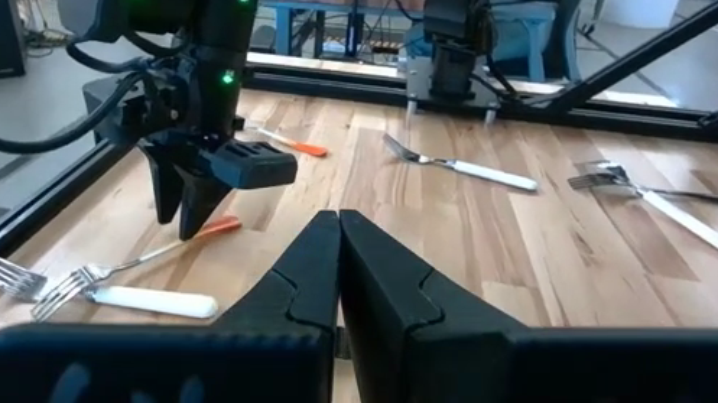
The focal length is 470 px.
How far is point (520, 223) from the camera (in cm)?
43.6
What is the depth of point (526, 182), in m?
0.494
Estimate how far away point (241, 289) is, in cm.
34.7
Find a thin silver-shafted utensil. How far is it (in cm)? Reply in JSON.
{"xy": [461, 166], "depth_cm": 52.0}
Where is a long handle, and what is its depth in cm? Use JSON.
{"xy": [188, 305], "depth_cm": 32.2}
